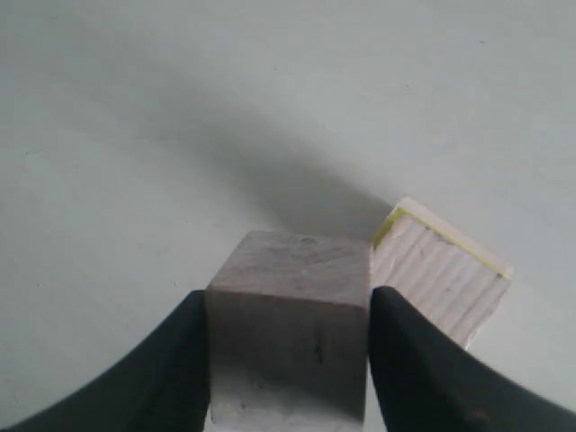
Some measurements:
**Question:** Of the two, the spot at pixel [559, 31] and the small cube at [288, 333], which is closest to the camera? Answer "missing" if you can't see it.
**Answer:** The closer one is the small cube at [288, 333].

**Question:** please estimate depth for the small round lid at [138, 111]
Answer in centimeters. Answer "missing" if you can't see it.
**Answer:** missing

